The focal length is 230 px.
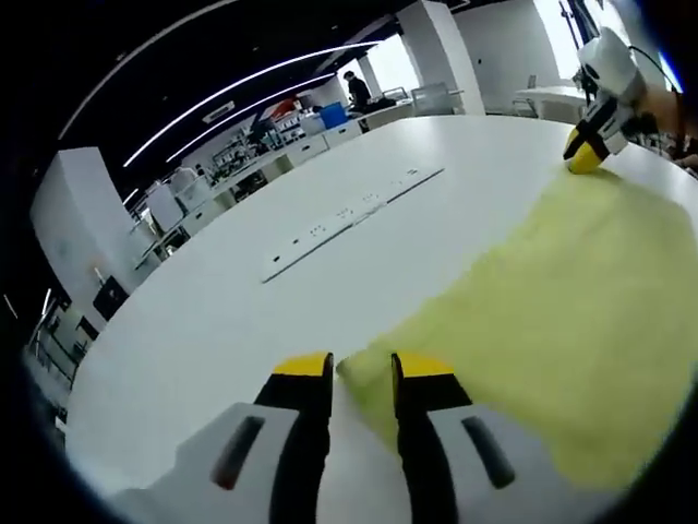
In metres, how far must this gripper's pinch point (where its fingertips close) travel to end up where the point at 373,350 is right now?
0.014

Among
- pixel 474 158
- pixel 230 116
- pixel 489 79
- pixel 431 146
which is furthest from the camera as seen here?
pixel 230 116

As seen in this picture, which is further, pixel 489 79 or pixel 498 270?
pixel 489 79

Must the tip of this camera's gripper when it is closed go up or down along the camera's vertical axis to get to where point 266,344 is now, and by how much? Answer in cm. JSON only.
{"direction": "down", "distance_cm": 2.2}

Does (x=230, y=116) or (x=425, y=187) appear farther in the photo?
(x=230, y=116)

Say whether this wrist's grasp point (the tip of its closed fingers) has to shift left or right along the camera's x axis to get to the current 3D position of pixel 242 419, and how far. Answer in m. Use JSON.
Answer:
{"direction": "left", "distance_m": 0.034}

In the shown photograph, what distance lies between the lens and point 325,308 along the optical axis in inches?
7.09

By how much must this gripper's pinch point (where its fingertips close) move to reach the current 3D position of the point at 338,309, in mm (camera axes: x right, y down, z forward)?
(-13, -10, 50)

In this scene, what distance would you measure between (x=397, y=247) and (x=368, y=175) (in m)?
0.232

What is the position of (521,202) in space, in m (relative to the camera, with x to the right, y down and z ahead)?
(0.165, -0.055, 0.186)

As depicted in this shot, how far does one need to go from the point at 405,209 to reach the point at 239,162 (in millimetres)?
5862

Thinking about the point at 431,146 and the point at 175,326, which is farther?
the point at 431,146

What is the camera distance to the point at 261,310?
0.207 m

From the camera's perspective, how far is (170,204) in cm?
151.0

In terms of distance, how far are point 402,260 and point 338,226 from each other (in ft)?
0.373

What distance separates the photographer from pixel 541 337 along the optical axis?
0.090 m

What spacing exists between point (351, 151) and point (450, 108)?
88.67 inches

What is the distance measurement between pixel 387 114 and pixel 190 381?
10.197 ft

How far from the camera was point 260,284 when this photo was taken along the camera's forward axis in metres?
0.245

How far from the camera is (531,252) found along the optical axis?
0.448 feet

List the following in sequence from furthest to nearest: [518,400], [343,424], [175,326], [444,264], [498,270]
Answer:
[175,326] > [444,264] > [498,270] > [343,424] > [518,400]

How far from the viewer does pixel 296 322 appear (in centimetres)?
17.8

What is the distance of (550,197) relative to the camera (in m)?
0.172

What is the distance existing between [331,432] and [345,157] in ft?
1.991

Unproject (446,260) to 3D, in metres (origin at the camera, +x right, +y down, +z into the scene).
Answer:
(0.068, 0.003, 0.171)

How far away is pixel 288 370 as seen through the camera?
0.088m

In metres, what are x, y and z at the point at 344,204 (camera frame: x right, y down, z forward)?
(-0.021, -0.074, 0.324)
